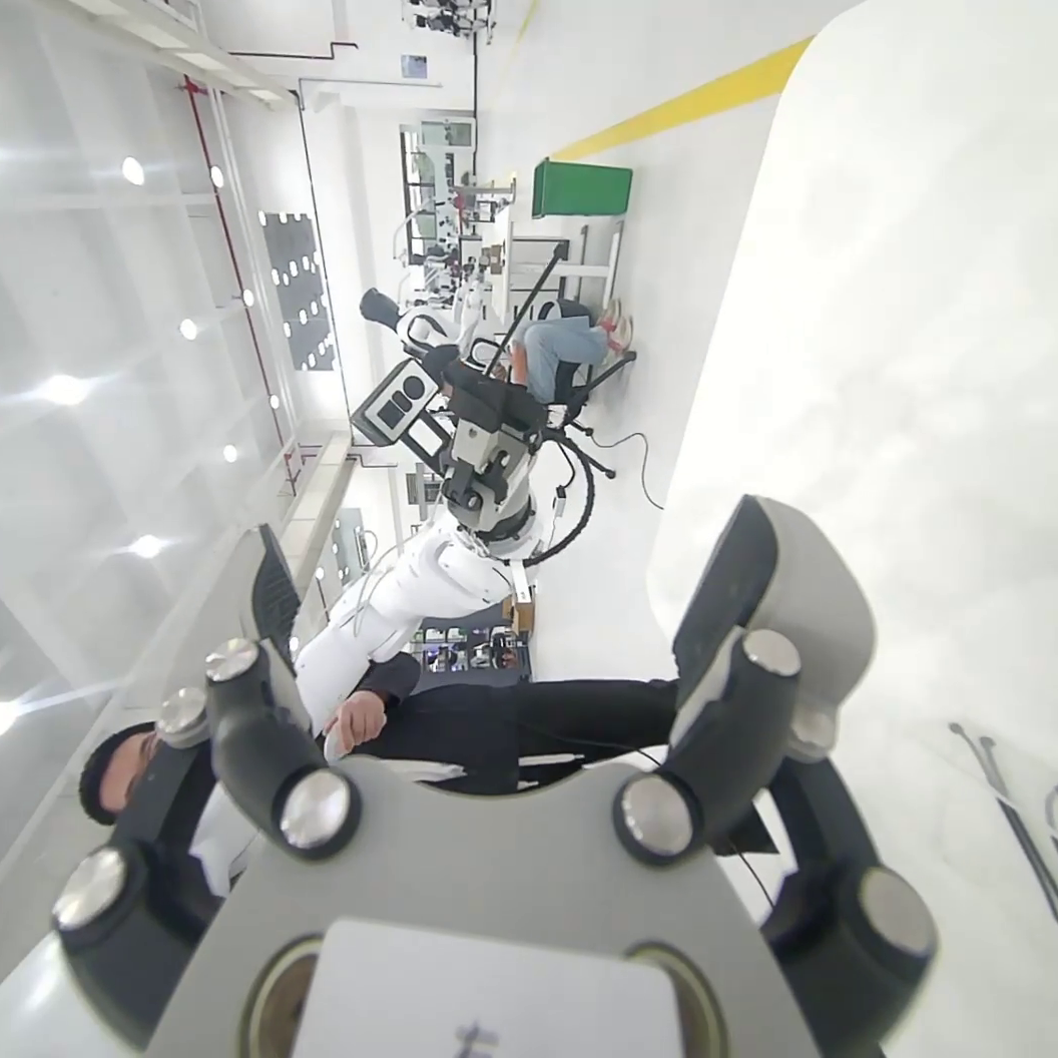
Q: How long is the green bin, as best you can tell? Give it in feet.
A: approximately 1.6 feet
Q: Quick one: depth of the green bin? Give it in feet.
A: approximately 7.3 feet
